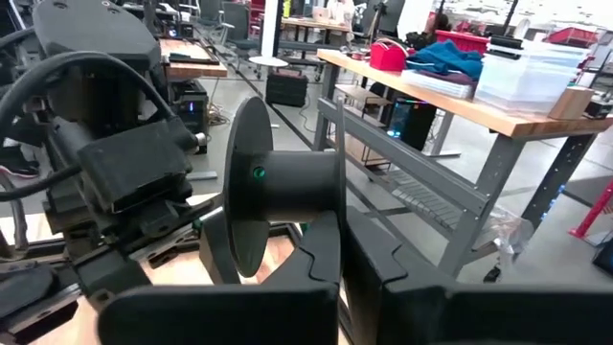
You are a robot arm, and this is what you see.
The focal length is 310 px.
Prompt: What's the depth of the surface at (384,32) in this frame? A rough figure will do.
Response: 3.7 m.

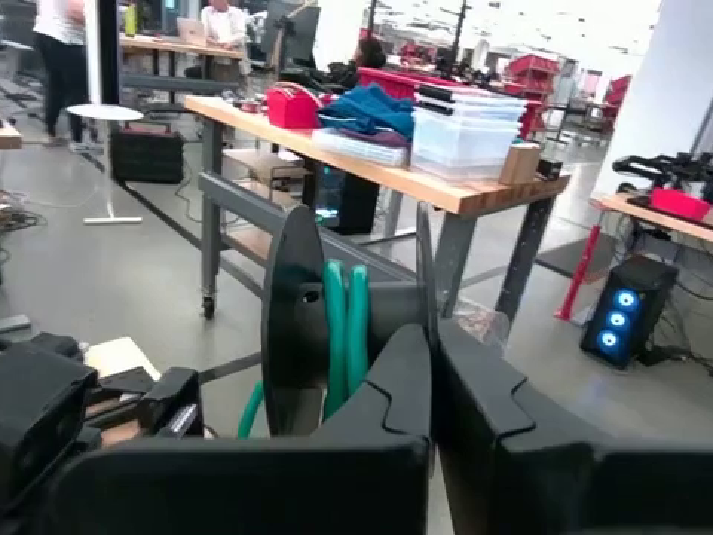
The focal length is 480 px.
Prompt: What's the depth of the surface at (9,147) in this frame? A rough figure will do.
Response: 1.9 m.

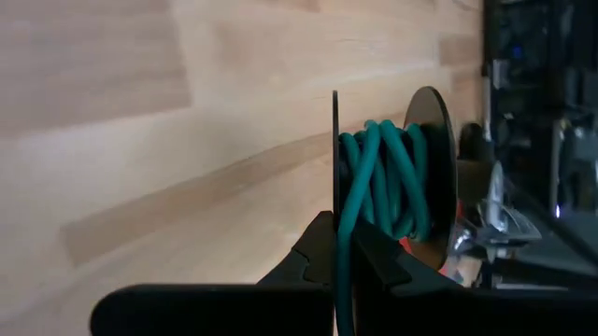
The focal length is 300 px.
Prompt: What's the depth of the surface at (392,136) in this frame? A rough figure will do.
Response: 0.1 m.

